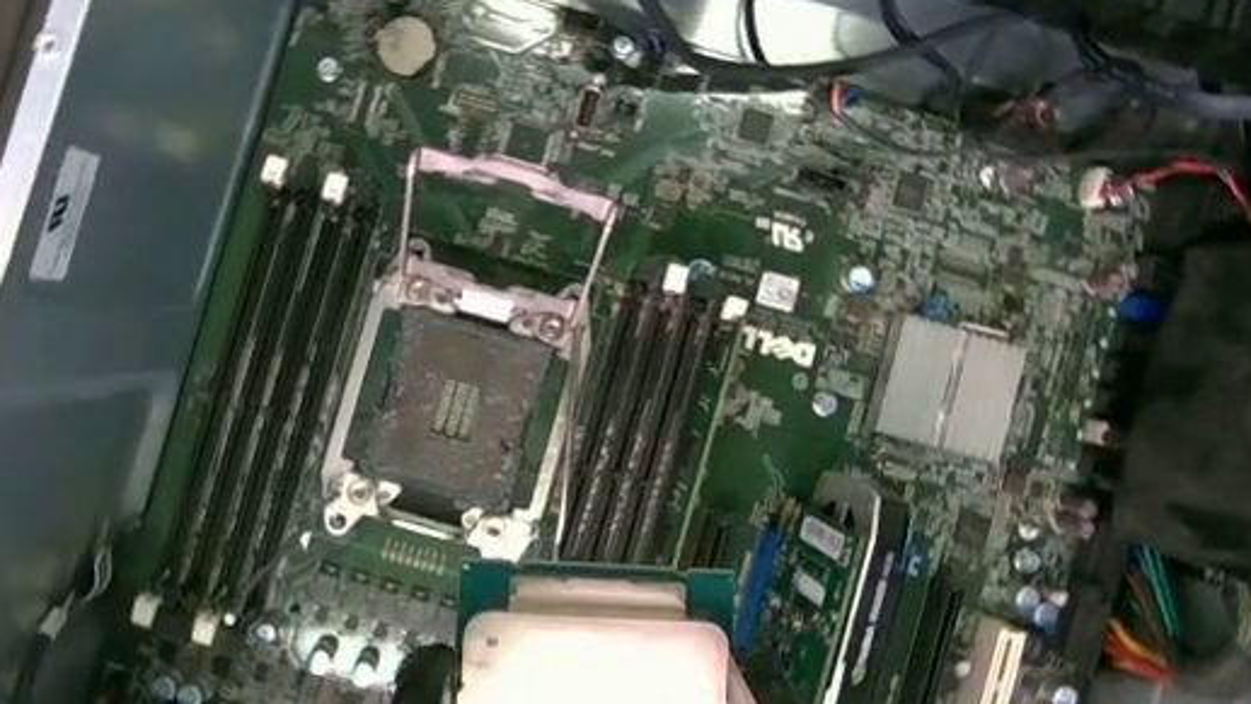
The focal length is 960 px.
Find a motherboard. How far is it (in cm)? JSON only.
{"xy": [548, 306], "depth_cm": 31.6}
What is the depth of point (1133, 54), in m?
0.289
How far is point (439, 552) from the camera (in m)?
0.324
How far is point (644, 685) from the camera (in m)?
0.148
